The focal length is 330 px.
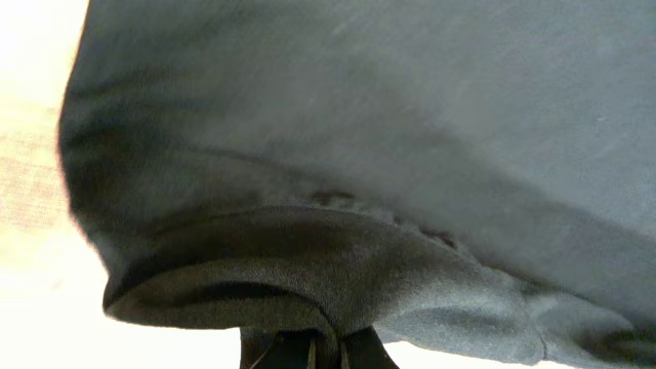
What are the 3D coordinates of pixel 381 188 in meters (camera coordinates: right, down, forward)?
(0.033, 0.002, 0.213)

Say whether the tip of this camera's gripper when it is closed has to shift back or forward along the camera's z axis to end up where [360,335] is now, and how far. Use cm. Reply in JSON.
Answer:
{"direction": "back", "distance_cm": 3.0}

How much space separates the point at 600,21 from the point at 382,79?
0.492 ft

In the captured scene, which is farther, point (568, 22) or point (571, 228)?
point (571, 228)

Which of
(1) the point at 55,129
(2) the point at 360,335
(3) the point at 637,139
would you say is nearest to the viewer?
(2) the point at 360,335

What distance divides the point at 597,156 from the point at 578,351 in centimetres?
17.6

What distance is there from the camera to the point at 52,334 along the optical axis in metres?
0.186

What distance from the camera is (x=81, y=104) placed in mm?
159

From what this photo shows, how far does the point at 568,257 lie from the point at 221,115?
0.949ft

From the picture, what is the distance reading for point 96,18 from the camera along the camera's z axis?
149mm

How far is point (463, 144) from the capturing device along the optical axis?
0.713 feet

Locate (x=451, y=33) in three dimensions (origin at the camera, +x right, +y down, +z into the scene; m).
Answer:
(0.071, -0.089, 0.193)

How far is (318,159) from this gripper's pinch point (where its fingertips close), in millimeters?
112

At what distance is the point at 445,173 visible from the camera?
222mm

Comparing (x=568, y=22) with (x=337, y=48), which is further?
(x=568, y=22)

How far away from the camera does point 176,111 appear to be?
0.170 metres

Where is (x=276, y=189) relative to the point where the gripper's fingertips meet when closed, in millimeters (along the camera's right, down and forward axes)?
(-29, -32, 92)

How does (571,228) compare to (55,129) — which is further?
(571,228)

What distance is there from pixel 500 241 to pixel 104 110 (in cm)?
26.9

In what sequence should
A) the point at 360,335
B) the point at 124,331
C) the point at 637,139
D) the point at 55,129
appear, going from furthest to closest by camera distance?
the point at 637,139
the point at 124,331
the point at 55,129
the point at 360,335

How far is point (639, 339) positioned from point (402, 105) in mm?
322

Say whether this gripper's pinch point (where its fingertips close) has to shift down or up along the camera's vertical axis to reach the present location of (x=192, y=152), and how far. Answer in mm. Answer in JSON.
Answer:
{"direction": "up", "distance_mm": 51}

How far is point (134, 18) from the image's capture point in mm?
151

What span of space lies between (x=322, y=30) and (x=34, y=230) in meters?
0.182

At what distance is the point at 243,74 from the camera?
0.567 ft

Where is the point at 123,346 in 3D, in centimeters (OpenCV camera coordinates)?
(-12.5, 9.8, 19.9)

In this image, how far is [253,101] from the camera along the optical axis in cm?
17.8
